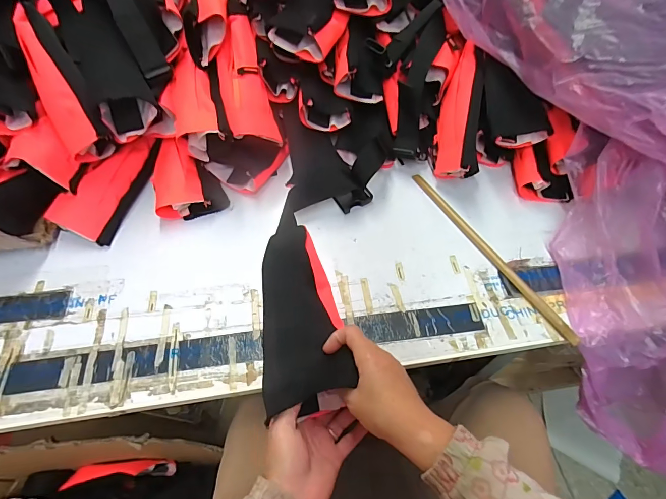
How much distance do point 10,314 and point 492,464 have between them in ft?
1.935

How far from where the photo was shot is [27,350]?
0.459 metres

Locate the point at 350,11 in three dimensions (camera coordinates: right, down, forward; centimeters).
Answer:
(2.8, -37.7, 58.4)

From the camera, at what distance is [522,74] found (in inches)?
19.64

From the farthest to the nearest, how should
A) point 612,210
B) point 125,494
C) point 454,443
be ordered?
point 125,494
point 612,210
point 454,443

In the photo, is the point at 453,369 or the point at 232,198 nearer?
the point at 232,198

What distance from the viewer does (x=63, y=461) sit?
0.628m

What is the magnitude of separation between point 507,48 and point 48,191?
0.678 metres

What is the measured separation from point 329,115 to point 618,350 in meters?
0.530

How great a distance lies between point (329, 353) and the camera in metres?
0.420

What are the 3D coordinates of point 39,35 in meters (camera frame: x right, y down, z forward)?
(-0.397, -0.289, 0.497)

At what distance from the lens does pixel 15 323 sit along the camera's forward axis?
1.559 feet

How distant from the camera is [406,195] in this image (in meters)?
0.604

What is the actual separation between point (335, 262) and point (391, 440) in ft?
0.827

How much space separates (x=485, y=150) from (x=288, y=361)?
47.5 centimetres

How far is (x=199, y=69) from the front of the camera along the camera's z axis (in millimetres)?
562

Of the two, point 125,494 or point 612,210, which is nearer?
point 612,210

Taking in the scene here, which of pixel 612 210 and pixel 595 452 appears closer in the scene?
pixel 612 210

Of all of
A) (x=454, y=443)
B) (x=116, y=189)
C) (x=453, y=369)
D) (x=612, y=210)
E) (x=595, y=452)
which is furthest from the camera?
(x=595, y=452)

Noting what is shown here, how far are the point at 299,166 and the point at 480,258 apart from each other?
1.001 feet

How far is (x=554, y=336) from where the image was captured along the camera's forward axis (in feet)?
1.562

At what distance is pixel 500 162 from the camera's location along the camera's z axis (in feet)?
2.124

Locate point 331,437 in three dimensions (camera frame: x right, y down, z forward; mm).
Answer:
(-2, 214, 419)
